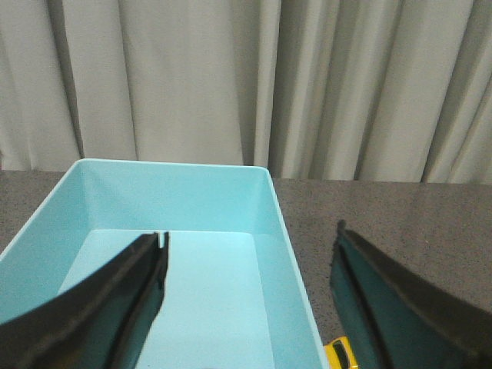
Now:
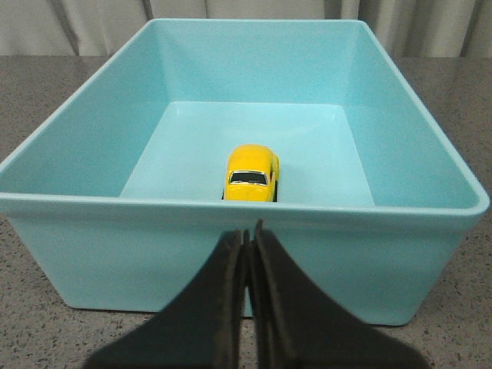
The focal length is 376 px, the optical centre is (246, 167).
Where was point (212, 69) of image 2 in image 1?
[134, 202]
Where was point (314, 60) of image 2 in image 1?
[226, 196]
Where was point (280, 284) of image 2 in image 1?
on the gripper
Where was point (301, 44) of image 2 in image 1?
[215, 184]
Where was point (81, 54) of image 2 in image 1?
[3, 169]
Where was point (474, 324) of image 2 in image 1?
out of view
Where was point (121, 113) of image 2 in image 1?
[37, 265]
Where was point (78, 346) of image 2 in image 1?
out of view
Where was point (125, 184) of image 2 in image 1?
hidden
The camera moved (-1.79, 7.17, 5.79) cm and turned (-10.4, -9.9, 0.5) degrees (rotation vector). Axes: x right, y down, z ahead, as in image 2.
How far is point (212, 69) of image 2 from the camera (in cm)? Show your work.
Match in image 1: (134, 202)
Lens distortion: small
Without the rotation = (134, 202) rotated by (10.4, 9.9, -0.5) degrees = (202, 134)
Parallax in y = 134 - 69 = 65 px
Pixels from centre = 134 - 167 = -33 px
Depth = (focal length * move down - pixels from centre * move ahead) / parallax = (376 * 7.17 - (-33) * 5.79) / 65 = (2695.92 - (-191.07)) / 65 = 2886.99 / 65 = 44.4 cm
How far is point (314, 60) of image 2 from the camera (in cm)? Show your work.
Match in image 1: (226, 196)
Lens distortion: small
Without the rotation = (226, 196) rotated by (10.4, 9.9, -0.5) degrees = (291, 127)
Parallax in y = 127 - 60 = 67 px
Pixels from centre = 127 - 167 = -40 px
Depth = (focal length * move down - pixels from centre * move ahead) / parallax = (376 * 7.17 - (-40) * 5.79) / 67 = (2695.92 - (-231.6)) / 67 = 2927.52 / 67 = 43.7 cm
